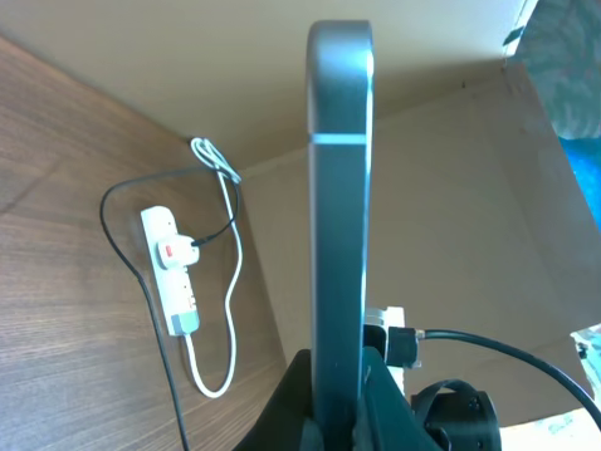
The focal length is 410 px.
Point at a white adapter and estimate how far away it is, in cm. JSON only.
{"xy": [174, 251], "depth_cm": 60.2}
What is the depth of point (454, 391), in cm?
31.3
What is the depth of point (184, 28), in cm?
56.8
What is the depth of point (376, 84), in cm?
87.6
